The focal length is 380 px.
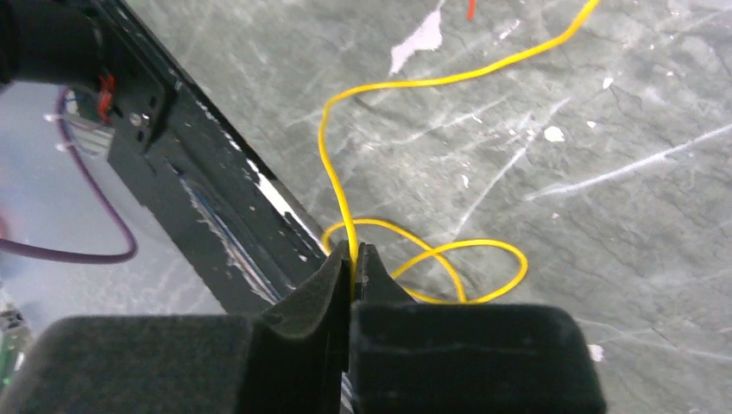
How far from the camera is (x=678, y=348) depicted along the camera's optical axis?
0.163 meters

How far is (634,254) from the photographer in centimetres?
16.5

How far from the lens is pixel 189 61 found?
0.279 meters

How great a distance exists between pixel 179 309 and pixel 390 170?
9.89 inches

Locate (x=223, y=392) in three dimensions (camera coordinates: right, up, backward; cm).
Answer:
(-1.2, -1.5, -3.1)

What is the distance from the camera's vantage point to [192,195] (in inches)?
11.66

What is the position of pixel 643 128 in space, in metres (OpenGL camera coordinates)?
(0.113, 0.032, -0.155)

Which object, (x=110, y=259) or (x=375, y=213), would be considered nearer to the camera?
(x=375, y=213)

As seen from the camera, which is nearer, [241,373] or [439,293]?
[241,373]

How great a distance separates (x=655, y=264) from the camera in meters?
0.162

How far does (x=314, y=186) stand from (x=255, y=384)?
21.1cm

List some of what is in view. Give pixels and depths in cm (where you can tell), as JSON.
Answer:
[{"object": "yellow cable", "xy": [432, 83]}, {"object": "table", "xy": [560, 172], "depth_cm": 17.3}]

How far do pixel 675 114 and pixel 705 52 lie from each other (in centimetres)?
2.4

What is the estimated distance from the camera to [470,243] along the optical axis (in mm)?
200

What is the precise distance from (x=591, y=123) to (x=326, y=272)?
0.134 metres

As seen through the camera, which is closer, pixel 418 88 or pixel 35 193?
pixel 418 88

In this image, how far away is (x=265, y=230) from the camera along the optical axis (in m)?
0.271

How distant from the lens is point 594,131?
0.164m
